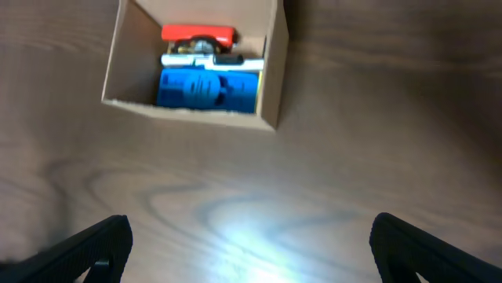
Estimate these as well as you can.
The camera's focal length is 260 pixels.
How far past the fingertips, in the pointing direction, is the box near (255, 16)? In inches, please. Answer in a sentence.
The axial distance from the jaws to the box near (255, 16) is 11 in.
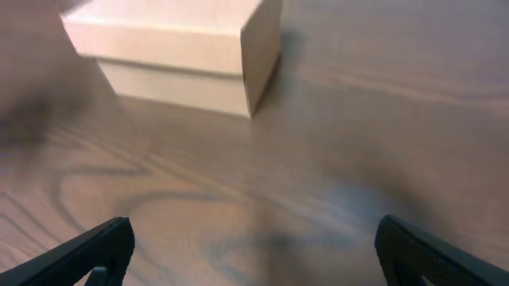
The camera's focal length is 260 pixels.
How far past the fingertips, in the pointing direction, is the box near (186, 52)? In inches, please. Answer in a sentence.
The axial distance from the jaws to the box near (186, 52) is 7 in.
